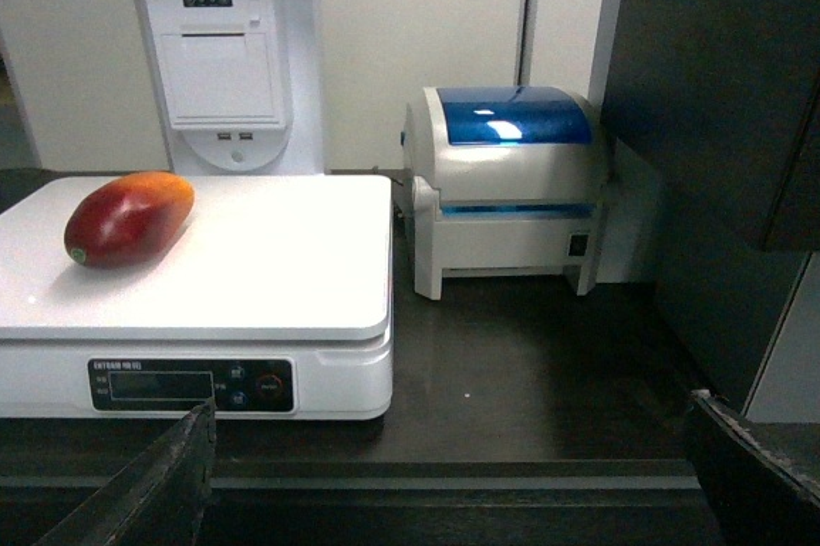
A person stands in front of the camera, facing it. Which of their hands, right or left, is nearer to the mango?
right
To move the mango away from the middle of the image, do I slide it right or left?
left
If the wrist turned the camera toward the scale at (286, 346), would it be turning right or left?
left
